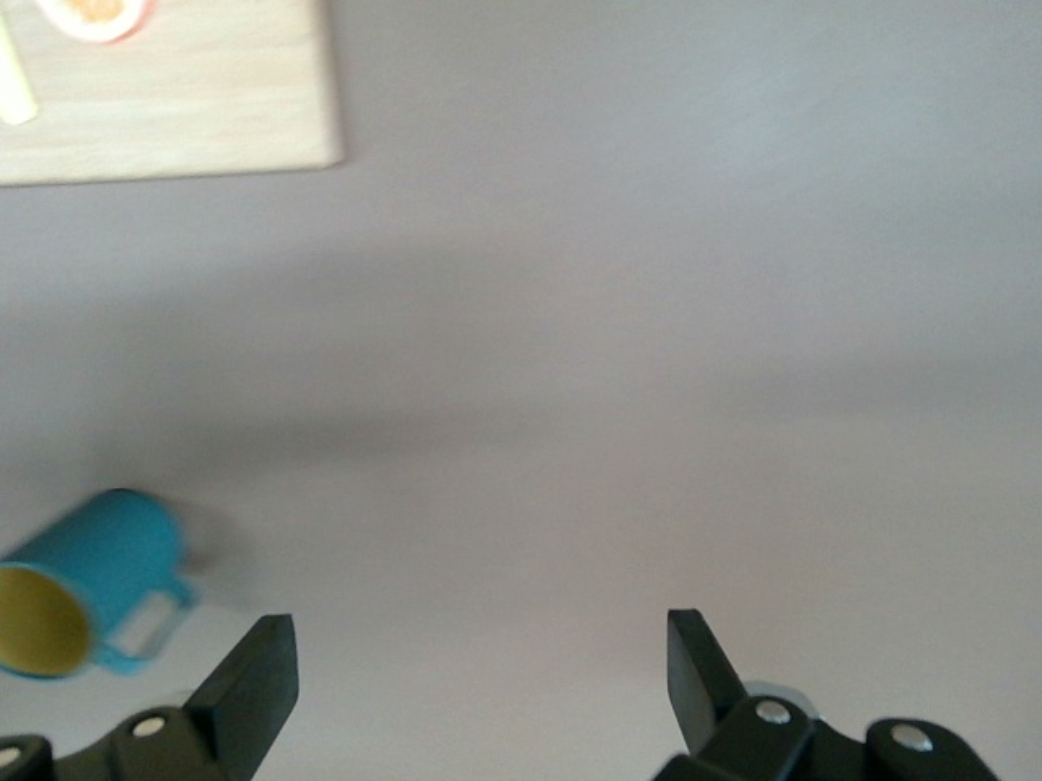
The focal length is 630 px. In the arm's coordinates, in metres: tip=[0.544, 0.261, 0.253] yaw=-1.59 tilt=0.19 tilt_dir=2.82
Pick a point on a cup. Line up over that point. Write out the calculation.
Cup: at (74, 581)
Where the gripper would land: (525, 371)
Error right in the picture ≈ -0.252 m
Error up in the picture ≈ -0.097 m
Picture right, in the arm's axes = (cos(yaw), sin(yaw)) = (cos(-1.59), sin(-1.59)) = (-0.019, -1.000)
Picture up, in the arm's axes = (-sin(yaw), cos(yaw)) = (1.000, -0.019)
Move = error right × picture right + error up × picture up = -0.252 × (-0.019, -1.000) + (-0.097) × (1.000, -0.019) = (-0.092, 0.254) m
Target = tip + move = (0.544, 0.261) + (-0.092, 0.254) = (0.452, 0.515) m
Length of the move = √((-0.092)² + 0.254²) = 0.270 m
Lined up before the move (within 0.02 m)? 0.270 ≥ 0.02, so no
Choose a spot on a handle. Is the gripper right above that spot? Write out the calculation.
Handle: at (124, 663)
Where the gripper would land: (525, 371)
Error right in the picture ≈ -0.256 m
Error up in the picture ≈ -0.174 m
Picture right, in the arm's axes = (cos(yaw), sin(yaw)) = (cos(-1.59), sin(-1.59)) = (-0.019, -1.000)
Picture up, in the arm's axes = (-sin(yaw), cos(yaw)) = (1.000, -0.019)
Move = error right × picture right + error up × picture up = -0.256 × (-0.019, -1.000) + (-0.174) × (1.000, -0.019) = (-0.169, 0.259) m
Target = tip + move = (0.544, 0.261) + (-0.169, 0.259) = (0.375, 0.520) m
Length of the move = √((-0.169)² + 0.259²) = 0.309 m
Lined up (within 0.02 m)? 0.309 ≥ 0.02, so no
